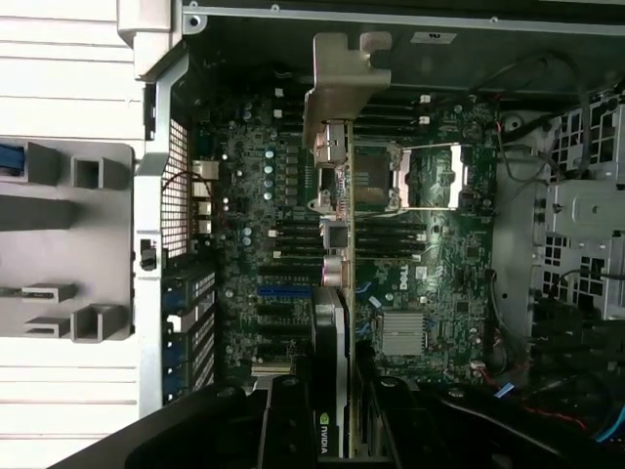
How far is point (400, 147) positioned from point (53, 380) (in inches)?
17.77

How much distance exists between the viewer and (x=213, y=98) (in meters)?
0.382

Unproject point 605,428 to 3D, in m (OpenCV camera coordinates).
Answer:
(0.257, 0.165, 0.332)

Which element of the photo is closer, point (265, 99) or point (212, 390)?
point (212, 390)

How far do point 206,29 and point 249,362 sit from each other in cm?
30.7

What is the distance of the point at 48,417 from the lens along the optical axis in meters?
0.421

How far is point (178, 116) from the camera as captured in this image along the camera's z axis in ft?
1.040

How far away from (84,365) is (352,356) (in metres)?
0.397

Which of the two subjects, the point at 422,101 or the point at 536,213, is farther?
the point at 536,213

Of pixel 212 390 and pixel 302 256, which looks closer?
pixel 212 390

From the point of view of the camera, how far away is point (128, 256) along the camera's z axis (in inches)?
16.00

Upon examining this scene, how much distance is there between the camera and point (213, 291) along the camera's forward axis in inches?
15.12

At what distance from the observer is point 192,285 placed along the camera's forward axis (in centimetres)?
29.9

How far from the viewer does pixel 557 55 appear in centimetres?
28.6

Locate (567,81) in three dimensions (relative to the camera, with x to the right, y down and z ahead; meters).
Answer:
(0.231, -0.142, 0.343)

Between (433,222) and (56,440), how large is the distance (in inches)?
18.76

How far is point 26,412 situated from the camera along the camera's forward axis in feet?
1.378
